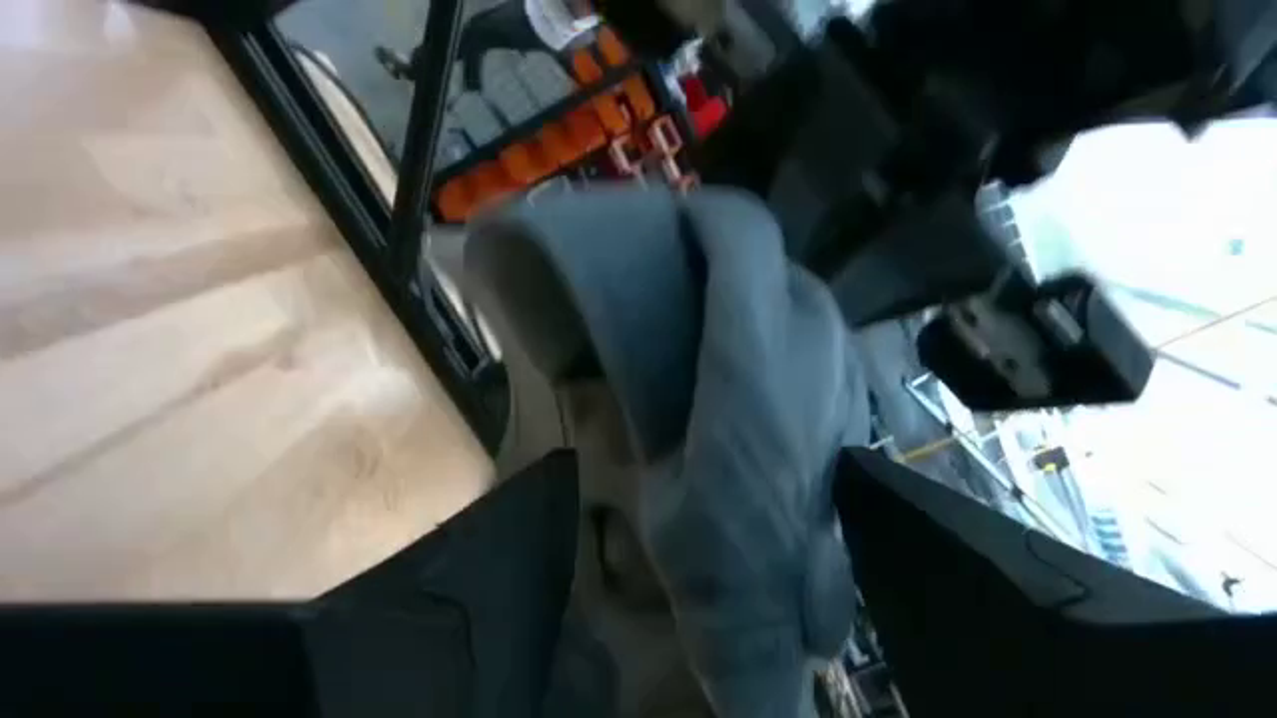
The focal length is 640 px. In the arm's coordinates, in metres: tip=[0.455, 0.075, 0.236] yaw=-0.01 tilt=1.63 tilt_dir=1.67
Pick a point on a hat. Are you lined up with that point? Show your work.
Hat: at (697, 469)
Going straight down, the gripper lands at: (702, 473)
Offset right in the picture ≈ -0.007 m
Offset up in the picture ≈ -0.014 m
Picture right, in the arm's axes = (cos(yaw), sin(yaw)) = (cos(-0.01), sin(-0.01)) = (1.000, -0.010)
Picture up, in the arm's axes = (-sin(yaw), cos(yaw)) = (0.010, 1.000)
Move = offset right × picture right + offset up × picture up = -0.007 × (1.000, -0.010) + (-0.014) × (0.010, 1.000) = (-0.007, -0.014) m
Goal = tip + move = (0.455, 0.075) + (-0.007, -0.014) = (0.448, 0.061) m
Length of the move = √((-0.007)² + (-0.014)²) = 0.016 m
Lined up (within 0.02 m)? 0.016 < 0.02, so yes
